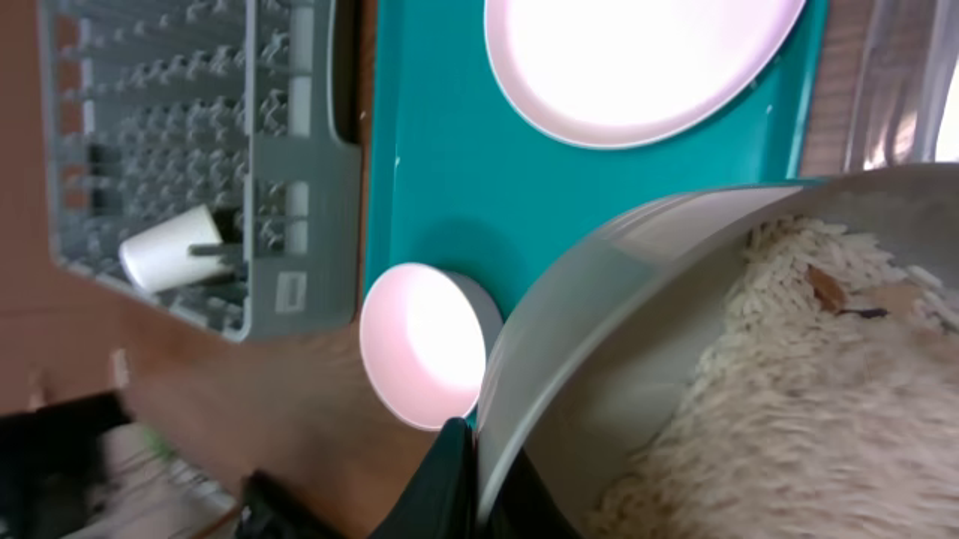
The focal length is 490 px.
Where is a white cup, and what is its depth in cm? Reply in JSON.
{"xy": [161, 267], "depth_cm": 46.4}
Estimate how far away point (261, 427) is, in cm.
57.4
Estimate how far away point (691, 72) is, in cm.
26.8
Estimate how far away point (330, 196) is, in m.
0.421
